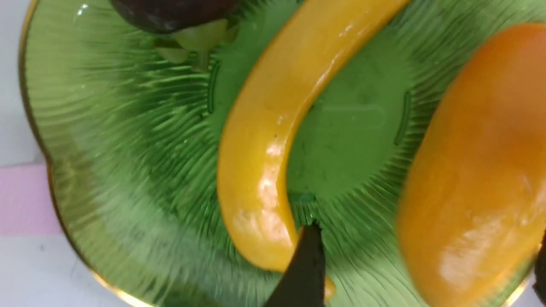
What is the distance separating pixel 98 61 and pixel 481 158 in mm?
163

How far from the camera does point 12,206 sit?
0.221 meters

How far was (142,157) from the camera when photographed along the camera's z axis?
0.649ft

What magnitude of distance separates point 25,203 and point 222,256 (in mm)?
118

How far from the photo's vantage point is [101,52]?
0.582 ft

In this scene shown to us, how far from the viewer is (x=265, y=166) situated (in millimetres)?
156

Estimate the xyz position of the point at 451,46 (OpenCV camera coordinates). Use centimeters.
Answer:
(8.0, -5.4, 18.3)

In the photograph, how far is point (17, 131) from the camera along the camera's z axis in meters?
0.218

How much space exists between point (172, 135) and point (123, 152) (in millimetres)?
25

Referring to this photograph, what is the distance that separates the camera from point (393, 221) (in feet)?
0.668

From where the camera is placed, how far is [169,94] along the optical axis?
0.197 metres

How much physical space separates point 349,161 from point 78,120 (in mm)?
134

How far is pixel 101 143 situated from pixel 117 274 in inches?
2.47

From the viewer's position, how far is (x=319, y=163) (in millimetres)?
207

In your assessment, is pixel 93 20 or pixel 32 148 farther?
pixel 32 148

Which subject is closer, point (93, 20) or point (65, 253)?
point (93, 20)

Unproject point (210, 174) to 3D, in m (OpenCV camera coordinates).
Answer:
(-0.037, 0.007, 0.206)

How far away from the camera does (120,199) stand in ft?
0.626

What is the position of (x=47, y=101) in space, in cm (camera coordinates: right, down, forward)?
(-10.5, -2.7, 17.5)

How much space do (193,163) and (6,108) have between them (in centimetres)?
11.3
